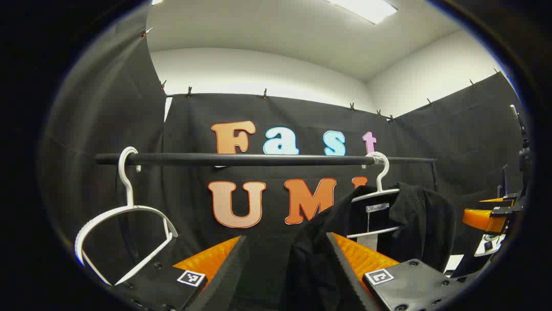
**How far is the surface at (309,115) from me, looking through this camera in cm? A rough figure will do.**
117

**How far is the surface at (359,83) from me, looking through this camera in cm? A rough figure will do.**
250

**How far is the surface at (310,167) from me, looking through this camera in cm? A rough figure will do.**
99

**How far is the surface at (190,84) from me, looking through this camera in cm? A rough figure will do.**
159

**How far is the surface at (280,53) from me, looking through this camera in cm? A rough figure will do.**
216

